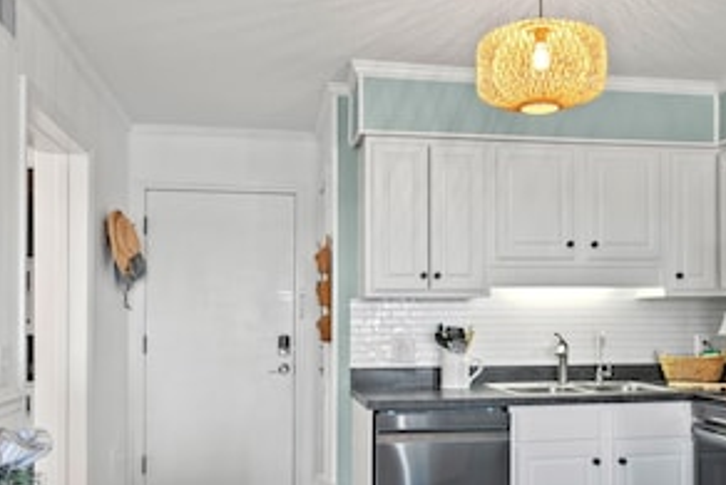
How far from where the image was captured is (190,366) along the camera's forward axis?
5.24 m

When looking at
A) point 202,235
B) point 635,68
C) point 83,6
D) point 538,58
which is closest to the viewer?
point 538,58

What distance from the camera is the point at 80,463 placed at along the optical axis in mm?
3996

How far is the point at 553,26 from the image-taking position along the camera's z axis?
2.67m

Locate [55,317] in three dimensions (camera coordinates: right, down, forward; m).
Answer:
(-1.48, 0.38, 4.05)

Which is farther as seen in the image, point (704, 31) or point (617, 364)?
point (617, 364)

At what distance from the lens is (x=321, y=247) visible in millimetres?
4777

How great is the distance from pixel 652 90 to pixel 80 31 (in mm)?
2721

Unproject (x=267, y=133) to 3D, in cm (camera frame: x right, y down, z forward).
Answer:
(-60, -68, 544)

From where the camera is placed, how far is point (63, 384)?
13.1 feet

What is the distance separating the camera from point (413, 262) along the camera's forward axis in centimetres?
392

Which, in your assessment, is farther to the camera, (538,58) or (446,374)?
(446,374)

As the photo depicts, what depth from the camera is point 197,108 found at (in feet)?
16.1

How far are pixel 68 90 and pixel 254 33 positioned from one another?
866 mm

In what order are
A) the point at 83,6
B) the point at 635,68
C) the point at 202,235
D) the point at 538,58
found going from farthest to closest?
1. the point at 202,235
2. the point at 635,68
3. the point at 83,6
4. the point at 538,58

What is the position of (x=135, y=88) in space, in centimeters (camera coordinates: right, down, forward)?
(-118, -79, 451)

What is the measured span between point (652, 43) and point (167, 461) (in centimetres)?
371

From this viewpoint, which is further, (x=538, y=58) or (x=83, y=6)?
(x=83, y=6)

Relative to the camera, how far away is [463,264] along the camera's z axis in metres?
3.95

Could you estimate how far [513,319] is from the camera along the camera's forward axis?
14.1 feet

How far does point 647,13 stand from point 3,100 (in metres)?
2.41

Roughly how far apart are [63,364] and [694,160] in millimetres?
3330

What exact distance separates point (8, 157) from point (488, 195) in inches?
83.8
